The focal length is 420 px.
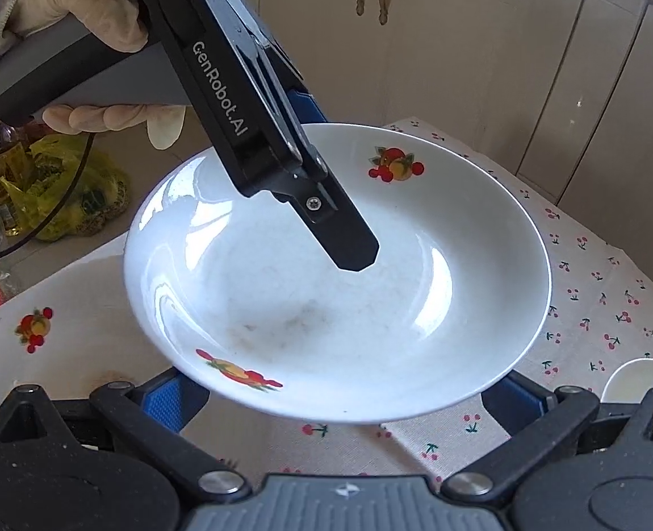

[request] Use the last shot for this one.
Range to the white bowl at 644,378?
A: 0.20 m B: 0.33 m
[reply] A
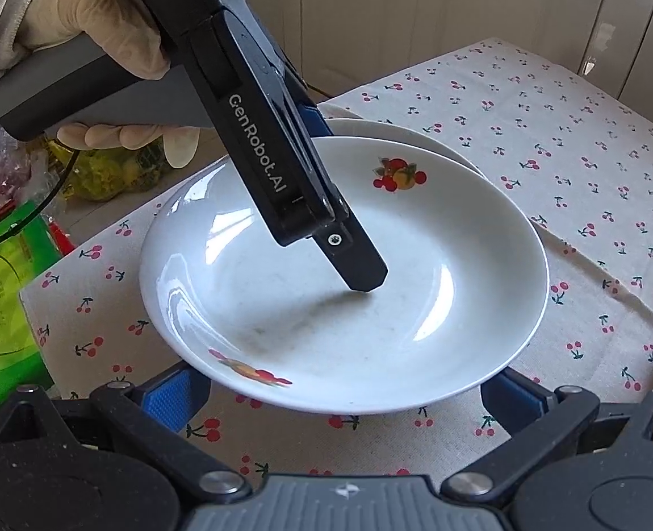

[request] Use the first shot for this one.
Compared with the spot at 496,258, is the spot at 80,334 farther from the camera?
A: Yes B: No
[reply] A
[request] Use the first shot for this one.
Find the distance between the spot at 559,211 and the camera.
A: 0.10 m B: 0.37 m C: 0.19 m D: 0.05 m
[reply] B
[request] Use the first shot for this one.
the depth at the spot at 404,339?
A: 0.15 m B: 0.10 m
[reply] A
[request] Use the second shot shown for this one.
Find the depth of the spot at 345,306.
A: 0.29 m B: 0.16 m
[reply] B
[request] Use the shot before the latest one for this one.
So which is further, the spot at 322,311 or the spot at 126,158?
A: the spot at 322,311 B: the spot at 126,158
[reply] B
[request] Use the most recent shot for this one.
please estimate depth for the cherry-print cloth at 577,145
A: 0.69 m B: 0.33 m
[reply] B
